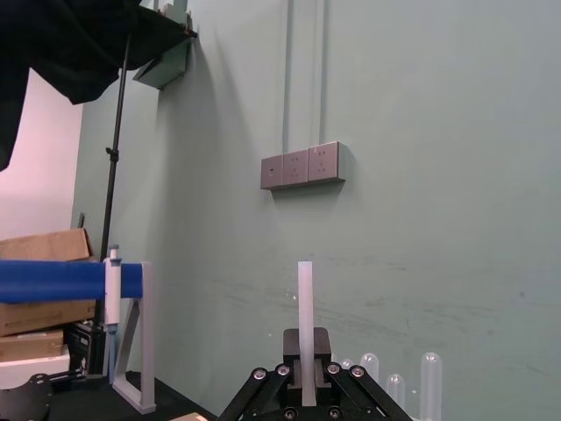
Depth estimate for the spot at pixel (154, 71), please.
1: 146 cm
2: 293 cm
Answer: 1
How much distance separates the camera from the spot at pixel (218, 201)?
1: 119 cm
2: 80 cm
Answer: 1
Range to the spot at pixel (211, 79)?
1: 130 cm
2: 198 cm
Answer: 1
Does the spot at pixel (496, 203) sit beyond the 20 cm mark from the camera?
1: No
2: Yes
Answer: 2
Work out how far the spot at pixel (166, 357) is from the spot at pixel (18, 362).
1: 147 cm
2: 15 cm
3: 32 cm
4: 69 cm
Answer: 4
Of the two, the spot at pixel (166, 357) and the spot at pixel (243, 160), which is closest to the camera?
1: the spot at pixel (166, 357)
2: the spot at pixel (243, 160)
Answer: 2
